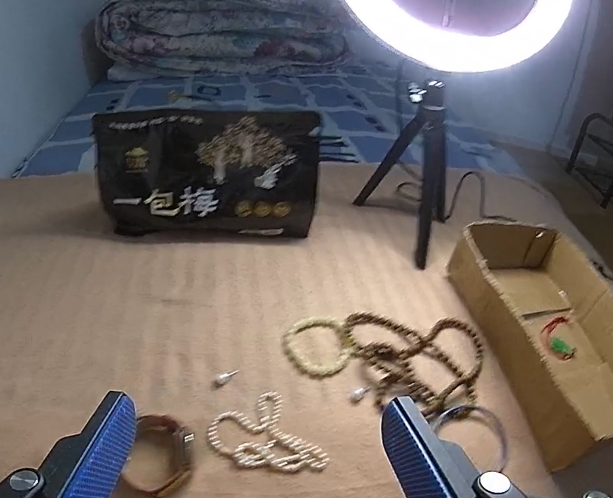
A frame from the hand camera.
please estimate depth for the open cardboard box seen at x=573, y=405
[millimetres]
Answer:
Roughly 235 millimeters.
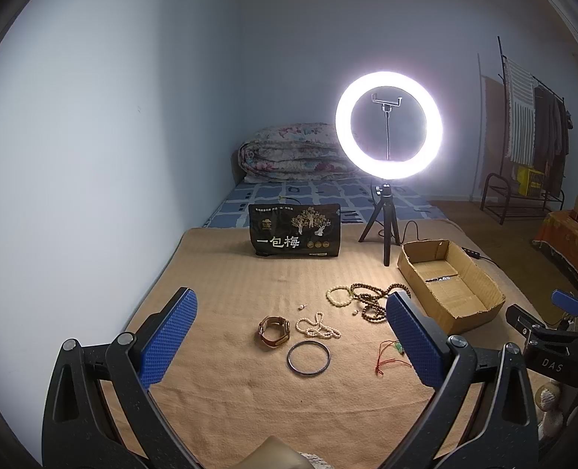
please estimate depth for the brown watch seen at x=274, y=330
[millimetres]
Answer:
Roughly 399 millimeters.
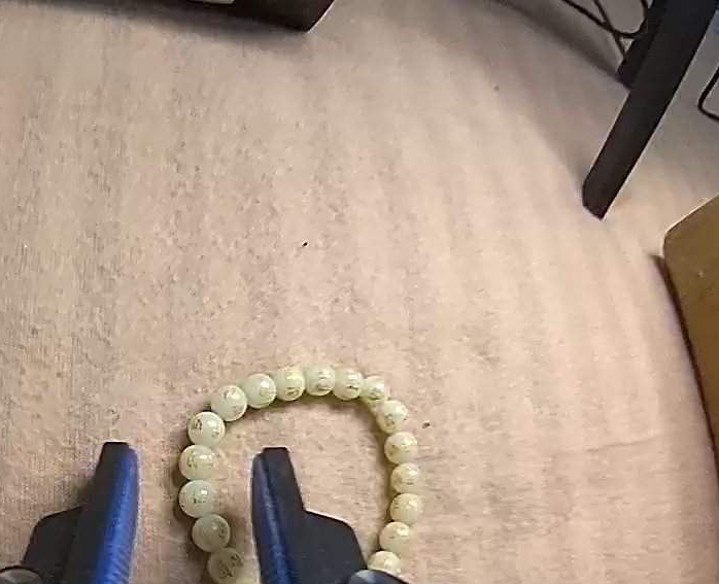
please estimate depth for the surface at x=104, y=228
[millimetres]
Answer:
Roughly 143 millimeters.
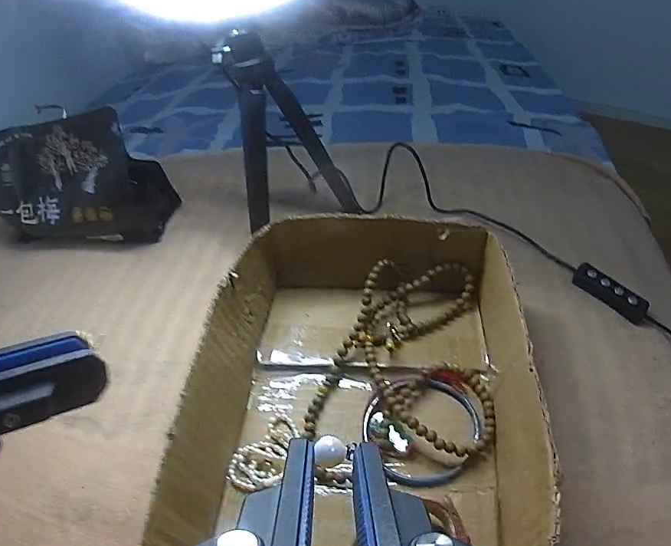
please estimate depth for the dark printed bag seen at x=69, y=180
[millimetres]
Answer:
Roughly 420 millimeters.
